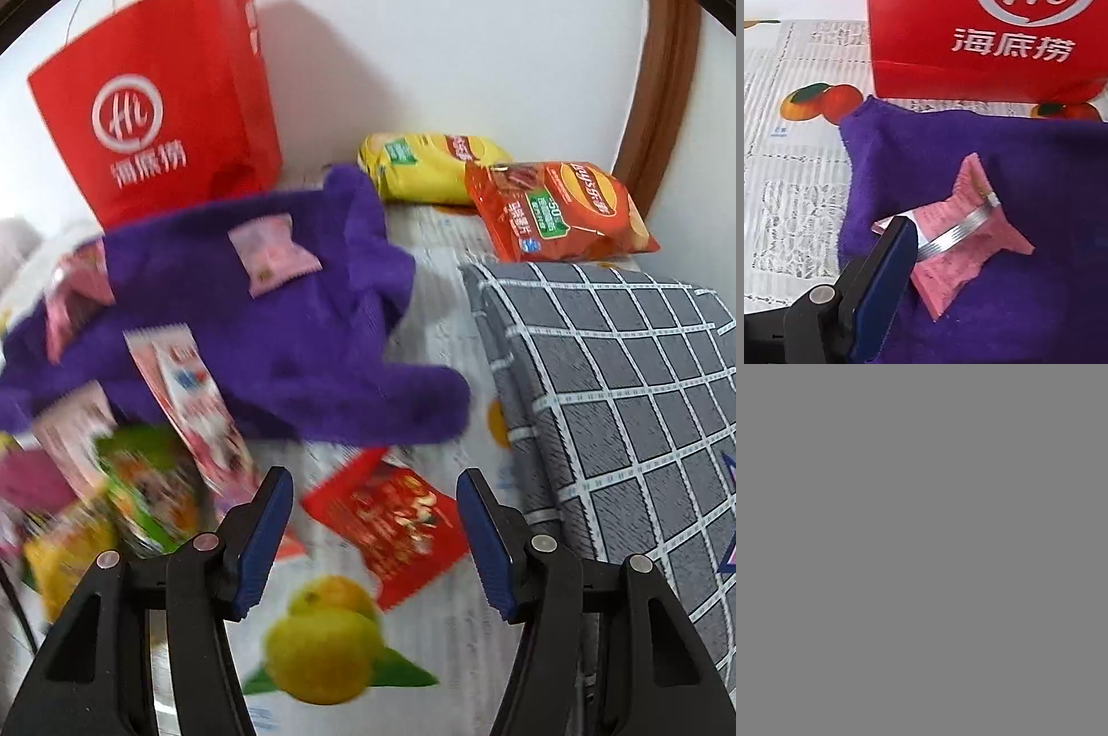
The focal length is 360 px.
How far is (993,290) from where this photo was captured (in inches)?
10.03

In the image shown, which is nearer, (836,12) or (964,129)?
(964,129)

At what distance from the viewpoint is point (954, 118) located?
28.5 centimetres

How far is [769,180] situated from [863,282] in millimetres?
233

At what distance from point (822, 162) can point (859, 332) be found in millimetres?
240

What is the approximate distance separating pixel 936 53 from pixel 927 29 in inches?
1.14

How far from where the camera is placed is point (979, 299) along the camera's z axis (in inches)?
9.91

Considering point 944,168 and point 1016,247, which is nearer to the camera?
point 1016,247

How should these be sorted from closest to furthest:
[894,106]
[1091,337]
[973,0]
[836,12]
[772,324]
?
[772,324]
[973,0]
[1091,337]
[894,106]
[836,12]

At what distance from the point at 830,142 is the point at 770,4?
19.6 cm

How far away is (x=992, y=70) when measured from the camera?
28.8 cm

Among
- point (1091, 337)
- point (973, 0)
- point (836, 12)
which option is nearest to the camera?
point (973, 0)

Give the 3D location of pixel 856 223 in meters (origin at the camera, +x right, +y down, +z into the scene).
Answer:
(-0.048, 0.028, 0.242)

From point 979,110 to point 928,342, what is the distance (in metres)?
0.210

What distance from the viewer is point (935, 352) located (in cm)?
22.8

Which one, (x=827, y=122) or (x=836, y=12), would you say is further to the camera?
(x=836, y=12)

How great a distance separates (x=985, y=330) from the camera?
9.49 inches

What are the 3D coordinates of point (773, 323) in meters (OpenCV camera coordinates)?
(-0.041, 0.036, 0.082)

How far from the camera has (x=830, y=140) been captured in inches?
12.19

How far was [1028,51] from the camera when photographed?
0.262 meters

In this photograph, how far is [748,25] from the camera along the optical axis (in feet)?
1.197

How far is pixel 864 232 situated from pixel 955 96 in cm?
15.9

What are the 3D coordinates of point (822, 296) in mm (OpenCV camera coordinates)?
(-26, 28, 83)
